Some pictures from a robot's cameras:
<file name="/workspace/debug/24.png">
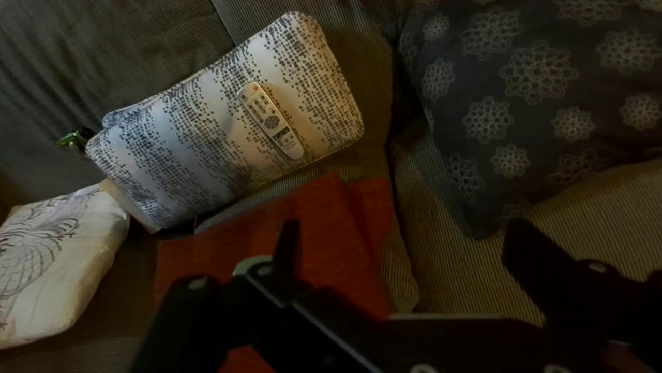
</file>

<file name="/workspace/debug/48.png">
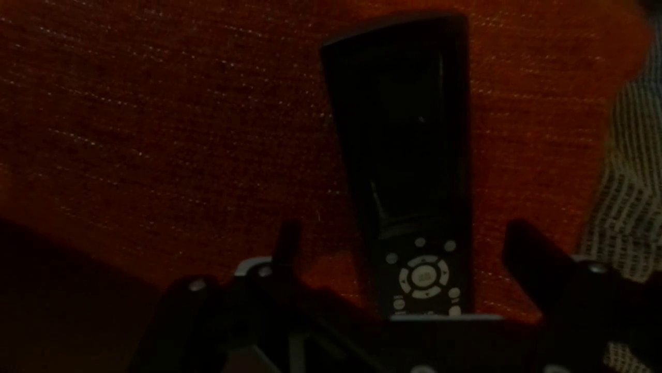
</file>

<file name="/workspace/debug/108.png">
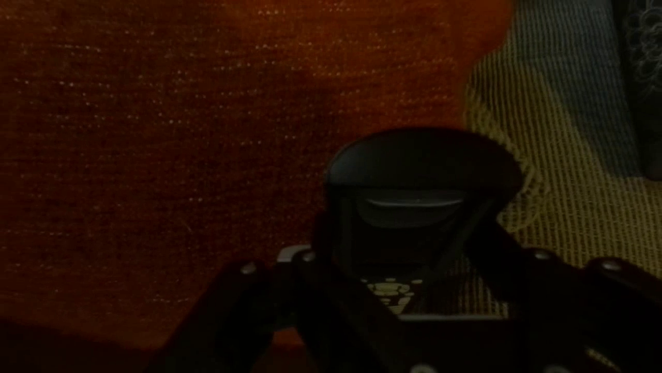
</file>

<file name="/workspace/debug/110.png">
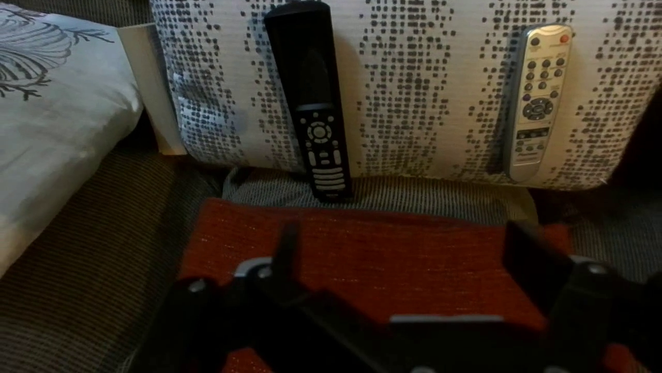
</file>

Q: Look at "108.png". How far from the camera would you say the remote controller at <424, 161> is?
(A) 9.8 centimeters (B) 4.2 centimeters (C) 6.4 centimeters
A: (A) 9.8 centimeters
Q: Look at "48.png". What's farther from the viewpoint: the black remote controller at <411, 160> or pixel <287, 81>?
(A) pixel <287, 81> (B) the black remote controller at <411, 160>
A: (A) pixel <287, 81>
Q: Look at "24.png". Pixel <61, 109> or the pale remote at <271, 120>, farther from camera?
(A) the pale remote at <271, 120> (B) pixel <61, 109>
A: (B) pixel <61, 109>
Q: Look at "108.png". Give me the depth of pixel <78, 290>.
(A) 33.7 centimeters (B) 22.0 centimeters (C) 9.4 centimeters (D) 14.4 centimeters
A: (B) 22.0 centimeters
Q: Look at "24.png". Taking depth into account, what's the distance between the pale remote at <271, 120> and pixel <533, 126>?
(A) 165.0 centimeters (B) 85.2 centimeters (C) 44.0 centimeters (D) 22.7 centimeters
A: (C) 44.0 centimeters
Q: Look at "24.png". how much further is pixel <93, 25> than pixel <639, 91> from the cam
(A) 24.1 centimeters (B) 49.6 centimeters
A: (A) 24.1 centimeters
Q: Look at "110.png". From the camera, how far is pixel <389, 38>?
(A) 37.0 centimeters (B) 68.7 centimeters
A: (A) 37.0 centimeters
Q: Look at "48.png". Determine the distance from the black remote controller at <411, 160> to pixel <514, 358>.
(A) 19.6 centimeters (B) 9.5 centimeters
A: (B) 9.5 centimeters
